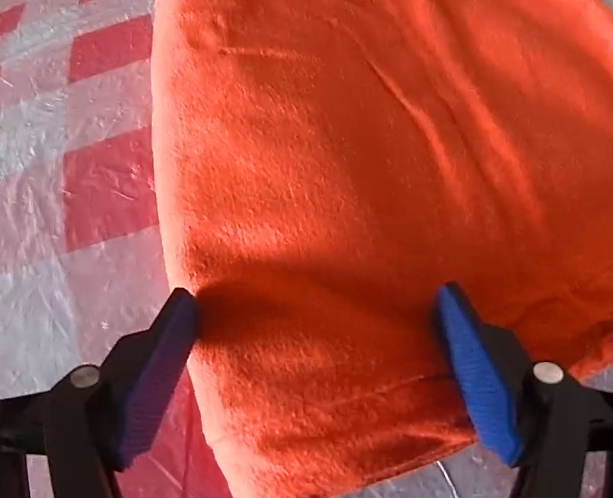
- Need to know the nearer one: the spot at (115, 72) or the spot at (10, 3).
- The spot at (115, 72).
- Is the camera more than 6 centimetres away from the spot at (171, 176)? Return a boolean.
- True
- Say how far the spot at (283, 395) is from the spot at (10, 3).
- About 42.8 centimetres.
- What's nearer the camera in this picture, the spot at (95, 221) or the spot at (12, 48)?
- The spot at (95, 221).
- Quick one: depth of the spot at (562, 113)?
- About 15.9 centimetres.
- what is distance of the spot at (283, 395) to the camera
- About 10.4 centimetres.
